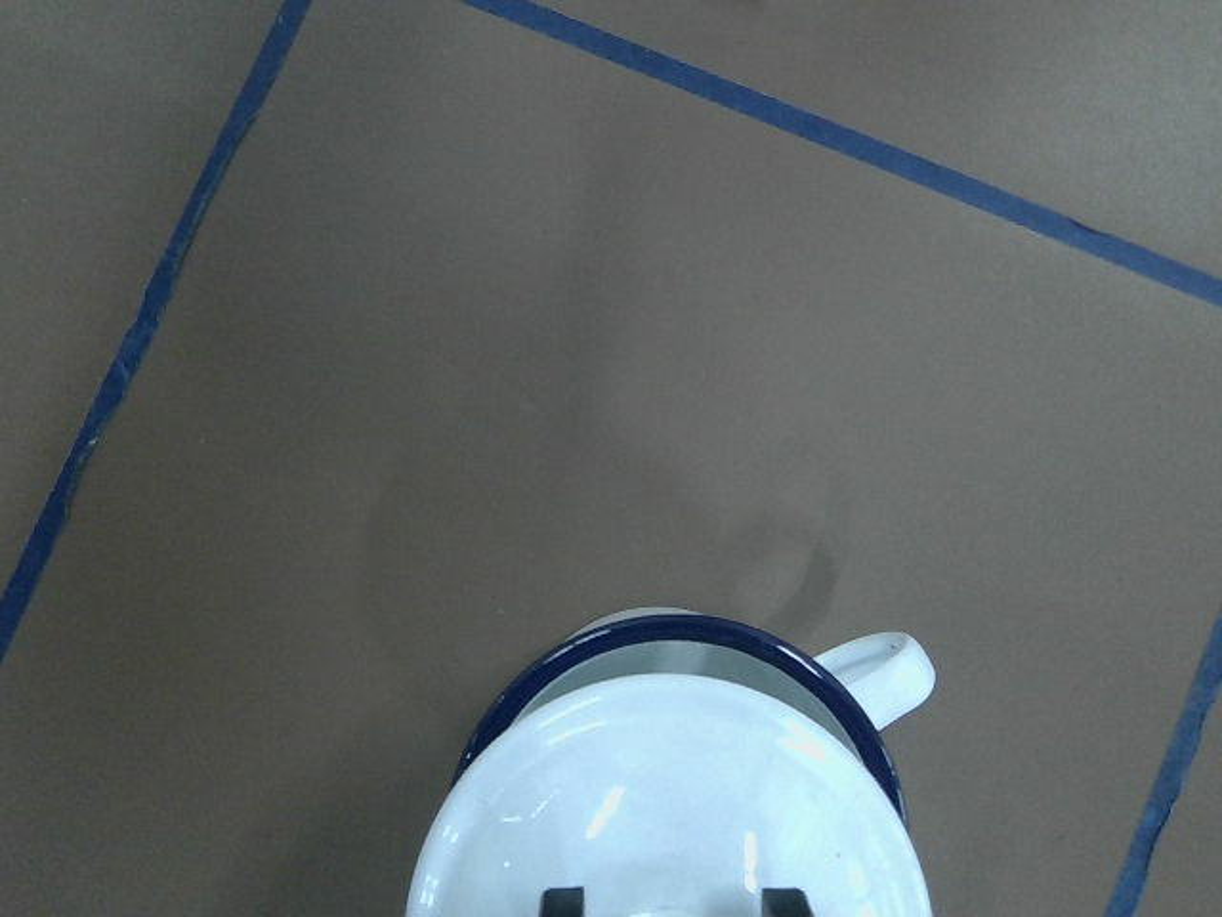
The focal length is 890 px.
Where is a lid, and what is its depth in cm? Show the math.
Position in the image: (659, 793)
Opposite edges: (449, 795), (884, 795)
Size in pixels = 884 − 449 = 435 px
True size ≈ 8.0 cm
Depth = focal length × true size ÷ size in pixels = 890 × 8.0 ÷ 435 = 16.4 cm
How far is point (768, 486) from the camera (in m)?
0.31
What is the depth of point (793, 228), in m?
0.32
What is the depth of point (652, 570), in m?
0.31
